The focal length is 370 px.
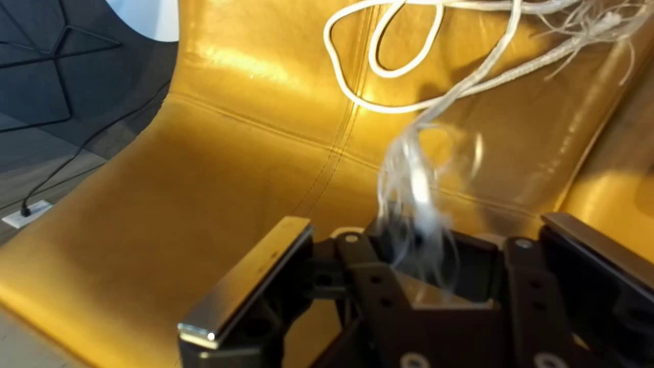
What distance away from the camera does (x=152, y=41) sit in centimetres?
135.0

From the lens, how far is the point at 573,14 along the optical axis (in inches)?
10.87

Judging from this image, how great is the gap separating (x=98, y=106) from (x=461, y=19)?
1.70 meters

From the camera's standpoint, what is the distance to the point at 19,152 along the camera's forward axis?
5.341 ft

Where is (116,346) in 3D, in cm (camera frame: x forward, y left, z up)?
(25.2, 14.1, -10.9)

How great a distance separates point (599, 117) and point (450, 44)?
5.20 inches

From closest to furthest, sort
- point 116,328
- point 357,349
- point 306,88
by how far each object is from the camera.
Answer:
point 357,349 < point 116,328 < point 306,88

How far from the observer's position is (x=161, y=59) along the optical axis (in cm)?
136.5

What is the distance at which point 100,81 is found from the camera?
1539mm

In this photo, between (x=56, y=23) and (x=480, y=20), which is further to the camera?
(x=56, y=23)

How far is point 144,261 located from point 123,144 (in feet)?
5.08

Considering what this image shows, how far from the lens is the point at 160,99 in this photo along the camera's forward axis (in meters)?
1.45

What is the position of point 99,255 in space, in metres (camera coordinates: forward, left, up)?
(0.293, 0.177, -0.056)

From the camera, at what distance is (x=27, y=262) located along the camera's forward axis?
0.28 meters

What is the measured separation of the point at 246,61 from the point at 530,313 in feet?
1.26

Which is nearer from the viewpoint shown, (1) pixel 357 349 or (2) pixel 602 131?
(1) pixel 357 349

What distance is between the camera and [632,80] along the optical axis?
28.0 cm

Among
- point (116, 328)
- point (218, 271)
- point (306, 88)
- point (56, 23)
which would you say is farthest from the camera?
point (56, 23)

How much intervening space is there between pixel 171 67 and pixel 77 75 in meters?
0.53

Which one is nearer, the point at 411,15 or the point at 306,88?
the point at 411,15

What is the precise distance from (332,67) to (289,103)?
6.2 cm

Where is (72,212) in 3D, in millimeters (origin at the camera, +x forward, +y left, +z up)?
(316, 214, -24)

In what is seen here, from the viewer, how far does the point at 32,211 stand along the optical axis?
139.4cm
